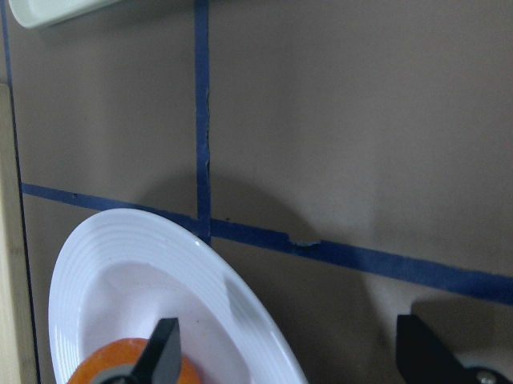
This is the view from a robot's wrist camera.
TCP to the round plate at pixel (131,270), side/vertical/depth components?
Left by 0.083 m, up by 0.011 m, forward by 0.047 m.
